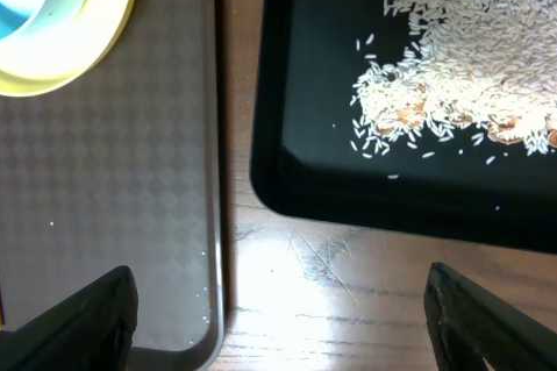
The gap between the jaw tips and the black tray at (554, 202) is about 21.2 cm.
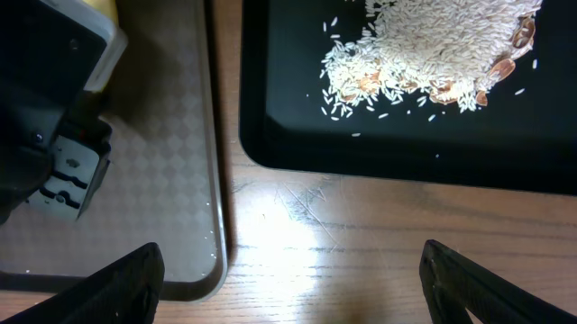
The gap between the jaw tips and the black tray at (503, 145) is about 21.2 cm.
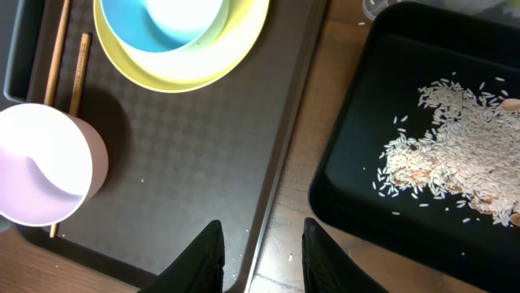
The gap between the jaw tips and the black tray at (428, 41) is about 23.7 cm.
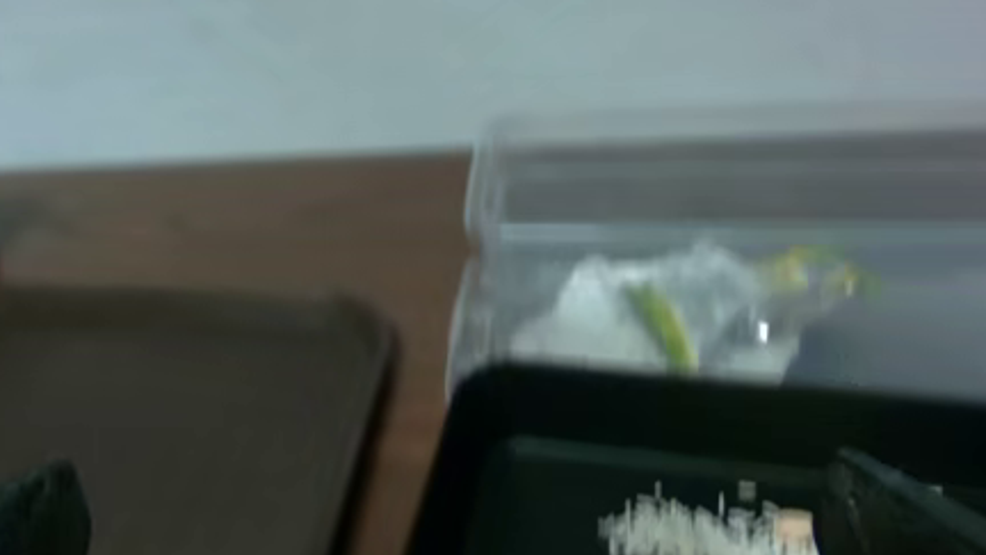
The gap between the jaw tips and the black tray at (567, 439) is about 23.9 cm.
